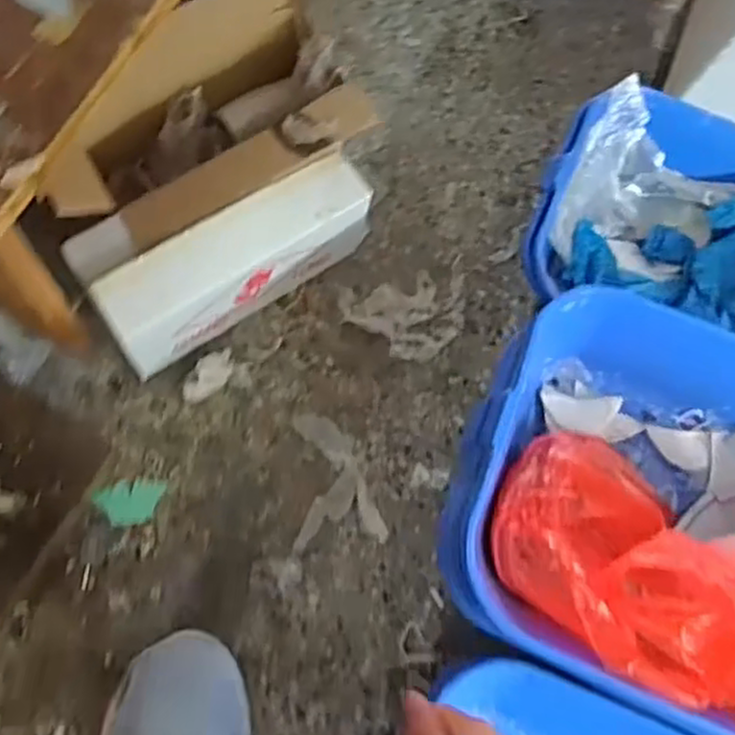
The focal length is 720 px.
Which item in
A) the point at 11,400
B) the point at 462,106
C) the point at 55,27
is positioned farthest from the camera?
the point at 462,106

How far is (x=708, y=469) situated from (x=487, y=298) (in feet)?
1.591

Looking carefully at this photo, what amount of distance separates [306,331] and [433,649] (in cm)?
60.0

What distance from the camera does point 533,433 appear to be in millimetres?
1273

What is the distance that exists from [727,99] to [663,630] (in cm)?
98.6

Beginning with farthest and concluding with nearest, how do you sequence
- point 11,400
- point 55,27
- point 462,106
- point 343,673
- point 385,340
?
1. point 462,106
2. point 385,340
3. point 343,673
4. point 11,400
5. point 55,27

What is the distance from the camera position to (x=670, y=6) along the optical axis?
1.808 metres

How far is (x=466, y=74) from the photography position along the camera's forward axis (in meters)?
1.641

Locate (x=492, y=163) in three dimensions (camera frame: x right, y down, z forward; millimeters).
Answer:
(271, -463, 1589)

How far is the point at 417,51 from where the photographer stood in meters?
1.640

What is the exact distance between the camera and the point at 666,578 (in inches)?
41.09

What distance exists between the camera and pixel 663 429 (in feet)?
4.304

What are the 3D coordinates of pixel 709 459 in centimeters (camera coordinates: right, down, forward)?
(55.1, 13.3, 129.8)

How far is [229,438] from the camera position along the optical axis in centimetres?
138.0

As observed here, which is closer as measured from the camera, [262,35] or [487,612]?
[487,612]

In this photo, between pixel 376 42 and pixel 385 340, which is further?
pixel 376 42

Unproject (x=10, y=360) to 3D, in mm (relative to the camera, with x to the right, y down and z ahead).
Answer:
(-711, -21, 1375)

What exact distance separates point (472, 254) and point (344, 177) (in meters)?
0.418

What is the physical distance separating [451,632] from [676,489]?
1.458 ft

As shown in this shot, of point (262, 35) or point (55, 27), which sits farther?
point (262, 35)

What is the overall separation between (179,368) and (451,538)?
59.2cm

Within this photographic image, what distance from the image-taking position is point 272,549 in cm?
135.3

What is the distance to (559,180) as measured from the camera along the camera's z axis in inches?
53.69
